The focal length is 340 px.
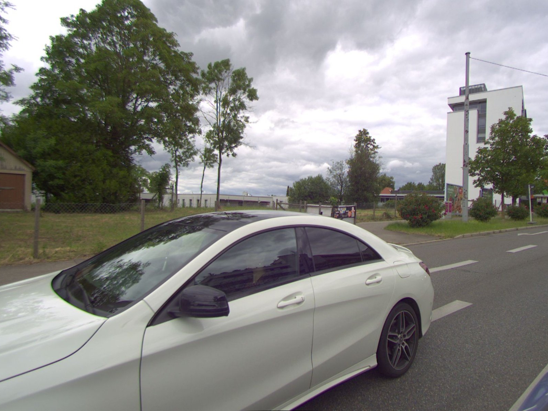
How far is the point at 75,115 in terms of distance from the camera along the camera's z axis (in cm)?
2164

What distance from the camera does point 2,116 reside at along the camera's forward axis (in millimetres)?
18269

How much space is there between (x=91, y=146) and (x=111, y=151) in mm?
3965

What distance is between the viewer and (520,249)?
11.1m

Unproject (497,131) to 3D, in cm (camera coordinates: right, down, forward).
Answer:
(1830, -584, 2706)

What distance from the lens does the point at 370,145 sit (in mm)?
61141

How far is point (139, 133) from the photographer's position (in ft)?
90.5

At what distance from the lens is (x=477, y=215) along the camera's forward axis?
23523 mm

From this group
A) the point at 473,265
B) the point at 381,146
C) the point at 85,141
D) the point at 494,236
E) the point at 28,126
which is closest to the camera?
the point at 473,265

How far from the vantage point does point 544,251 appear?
1061 cm

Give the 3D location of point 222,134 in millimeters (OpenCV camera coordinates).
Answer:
(-4943, -6681, 33322)

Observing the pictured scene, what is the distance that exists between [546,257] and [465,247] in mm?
2363

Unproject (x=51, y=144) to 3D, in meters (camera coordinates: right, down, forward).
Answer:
(-13.03, -3.44, 20.43)

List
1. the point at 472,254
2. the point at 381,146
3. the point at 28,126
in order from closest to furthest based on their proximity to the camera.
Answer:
the point at 472,254 → the point at 28,126 → the point at 381,146

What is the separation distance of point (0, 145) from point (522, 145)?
33.9 m

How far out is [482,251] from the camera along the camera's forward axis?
10.6m

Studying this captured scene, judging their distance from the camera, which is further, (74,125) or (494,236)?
(74,125)

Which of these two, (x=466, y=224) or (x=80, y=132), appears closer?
(x=466, y=224)

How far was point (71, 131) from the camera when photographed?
866 inches

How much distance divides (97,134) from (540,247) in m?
24.8

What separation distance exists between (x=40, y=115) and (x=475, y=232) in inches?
1028

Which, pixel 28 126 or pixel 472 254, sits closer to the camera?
pixel 472 254

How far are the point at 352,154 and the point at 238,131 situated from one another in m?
34.4
